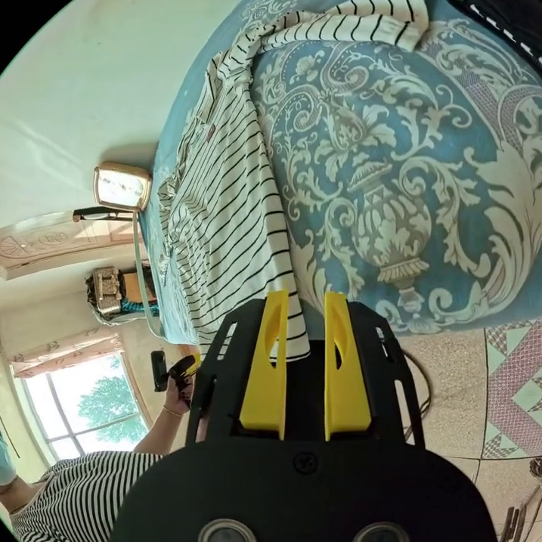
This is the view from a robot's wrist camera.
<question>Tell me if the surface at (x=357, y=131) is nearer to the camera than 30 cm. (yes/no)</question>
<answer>yes</answer>
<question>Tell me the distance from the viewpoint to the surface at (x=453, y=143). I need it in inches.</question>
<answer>~5.2 in</answer>
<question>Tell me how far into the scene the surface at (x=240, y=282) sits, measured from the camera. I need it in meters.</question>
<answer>~0.443 m</answer>
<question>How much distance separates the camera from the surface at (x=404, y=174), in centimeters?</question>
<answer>~18.3 cm</answer>
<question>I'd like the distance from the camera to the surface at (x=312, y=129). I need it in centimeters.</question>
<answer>~28.0 cm</answer>
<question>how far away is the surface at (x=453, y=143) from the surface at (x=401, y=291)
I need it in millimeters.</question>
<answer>~163 mm</answer>
